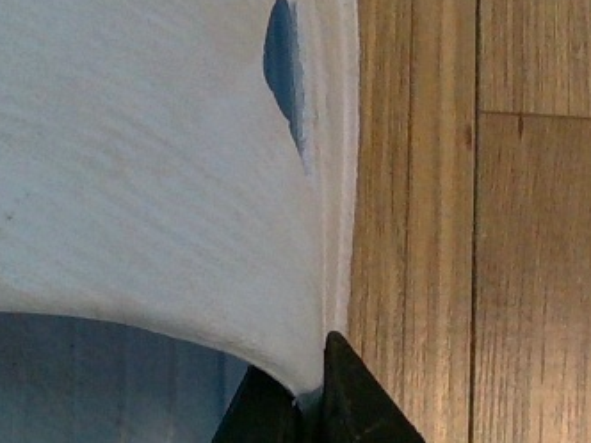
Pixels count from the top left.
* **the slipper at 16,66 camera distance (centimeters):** 7.0
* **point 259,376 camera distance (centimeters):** 7.9
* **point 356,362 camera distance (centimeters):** 8.5
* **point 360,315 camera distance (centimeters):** 16.5
